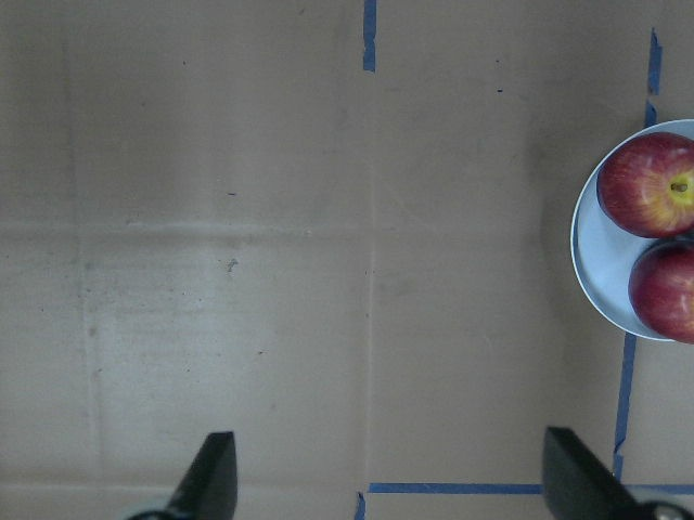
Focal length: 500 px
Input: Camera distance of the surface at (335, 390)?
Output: 44.8 centimetres
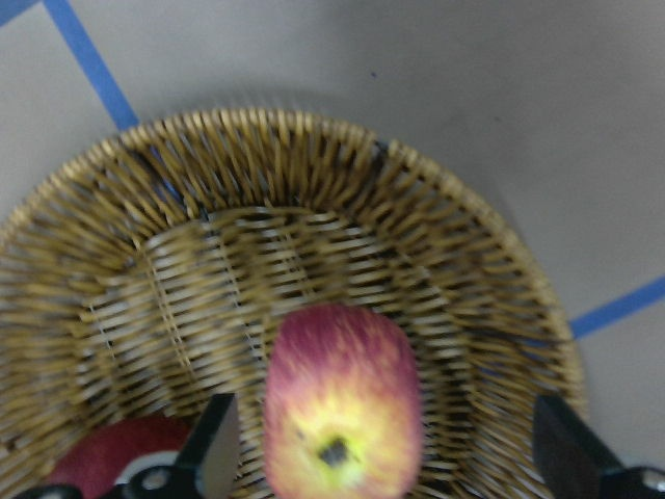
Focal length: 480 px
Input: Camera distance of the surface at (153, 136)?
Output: 16.8 centimetres
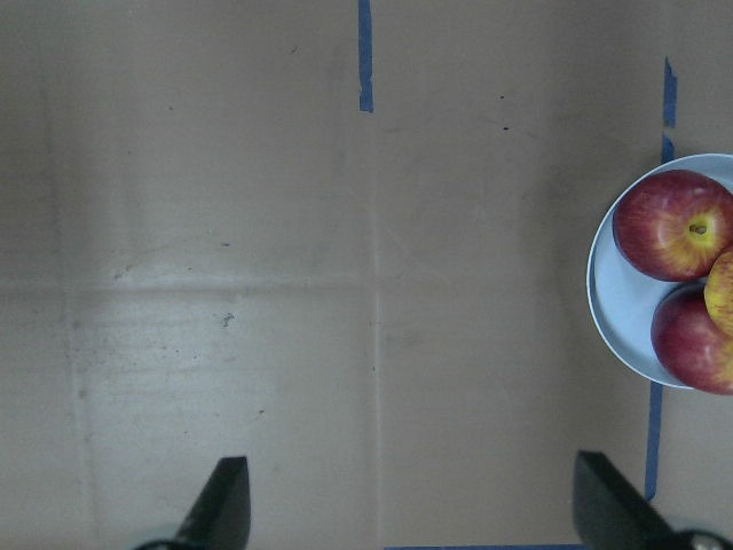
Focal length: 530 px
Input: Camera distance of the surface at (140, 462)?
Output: 44.4 centimetres
